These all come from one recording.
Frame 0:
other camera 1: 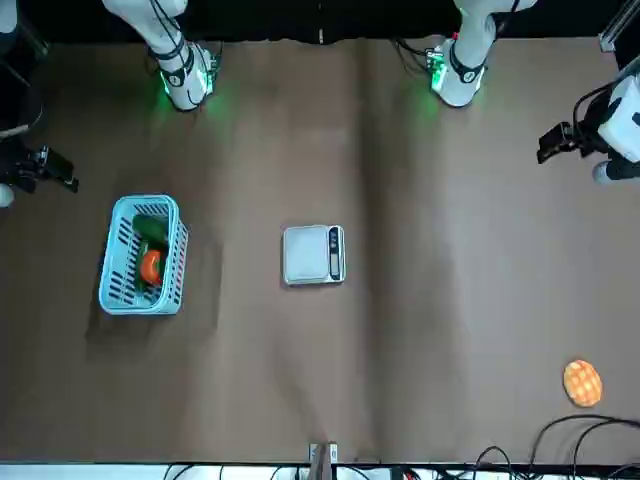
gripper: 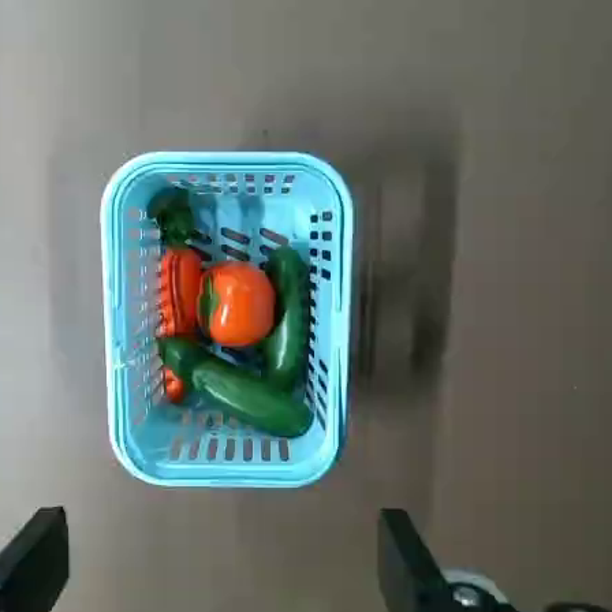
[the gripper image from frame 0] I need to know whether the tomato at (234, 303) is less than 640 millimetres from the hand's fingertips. yes
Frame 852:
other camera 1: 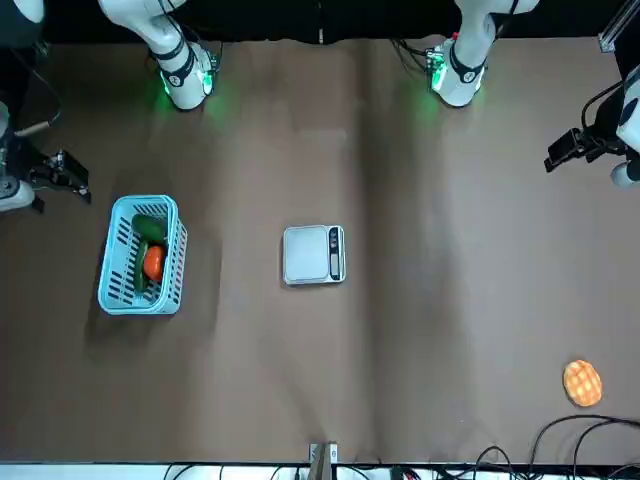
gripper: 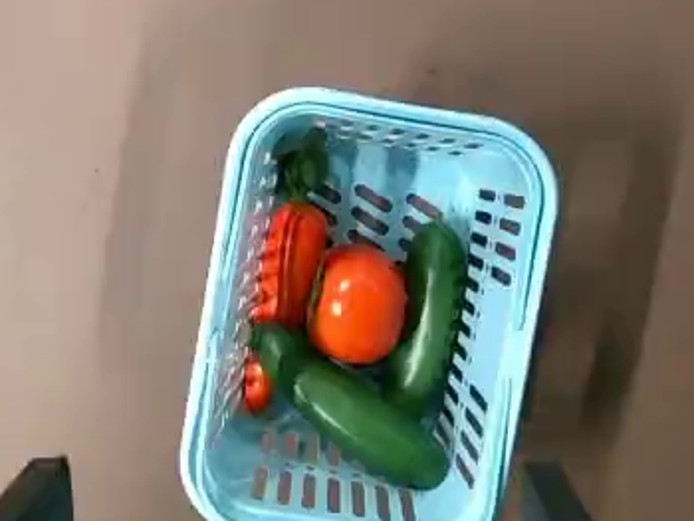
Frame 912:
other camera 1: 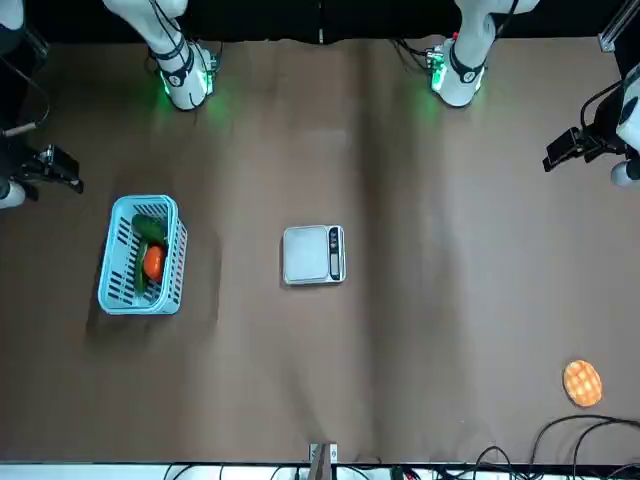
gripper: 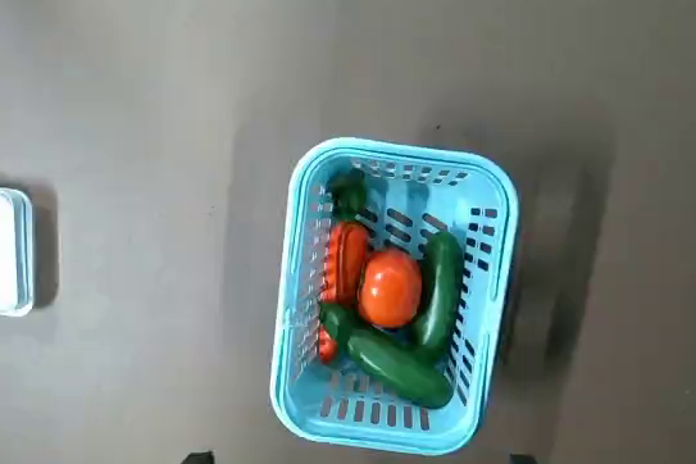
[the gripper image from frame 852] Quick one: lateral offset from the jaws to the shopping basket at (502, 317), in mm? 109 millimetres right
